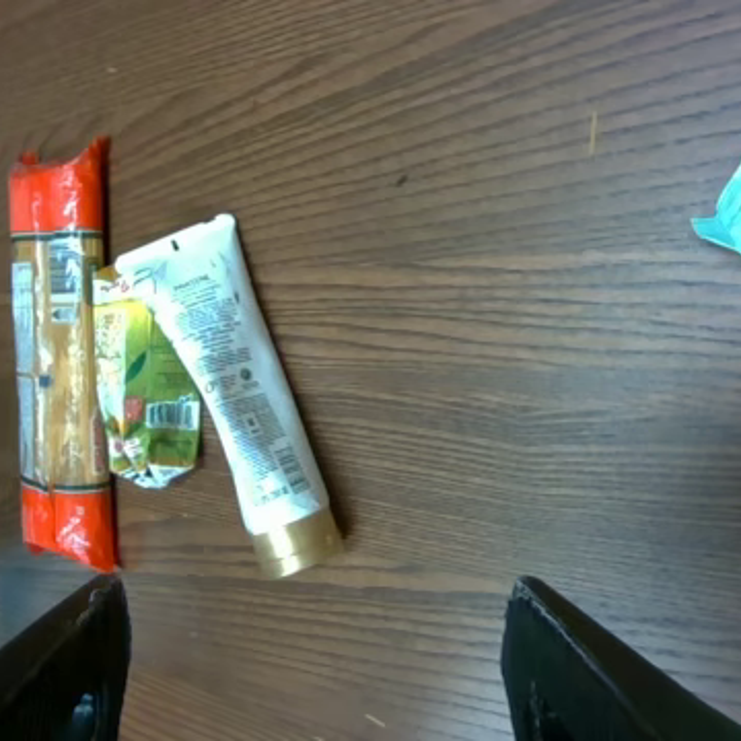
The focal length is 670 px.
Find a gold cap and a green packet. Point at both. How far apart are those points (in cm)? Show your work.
Gold cap: pixel (299, 544), depth ≈ 34.9 cm
Green packet: pixel (143, 379), depth ≈ 41.1 cm
Difference across the image ≈ 12.9 cm
Depth difference = 41.1 - 34.9 = 6.2 cm
Total distance = √(difference across the image² + depth difference²) = √(12.9² + 6.2²) = 14.3 cm
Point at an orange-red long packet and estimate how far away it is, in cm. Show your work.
Location: (56, 188)
Edges: (57, 164), (67, 555)
Span in the image = √((67 - 57)² + (555 - 164)²) = 391 px
Physical span ≈ 27.5 cm
Distance = focal length × physical span / span in the image = 670 × 27.5 / 391 = 47.1 cm
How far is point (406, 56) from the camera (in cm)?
34.5
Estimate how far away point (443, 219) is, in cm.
34.0
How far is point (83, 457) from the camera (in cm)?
47.1
